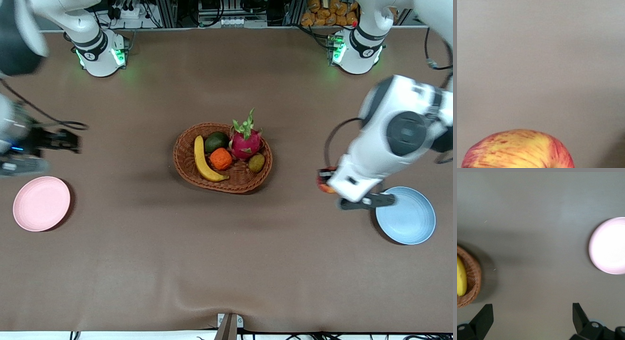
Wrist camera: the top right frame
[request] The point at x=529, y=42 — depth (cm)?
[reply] 39.7 centimeters.
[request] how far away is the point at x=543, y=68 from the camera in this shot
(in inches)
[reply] 16.0 inches.
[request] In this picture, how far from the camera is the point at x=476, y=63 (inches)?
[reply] 15.8 inches.
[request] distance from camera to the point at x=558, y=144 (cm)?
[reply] 15.3 centimeters.
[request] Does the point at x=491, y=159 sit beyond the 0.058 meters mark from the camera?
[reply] Yes.
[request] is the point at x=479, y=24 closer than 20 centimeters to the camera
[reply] No.
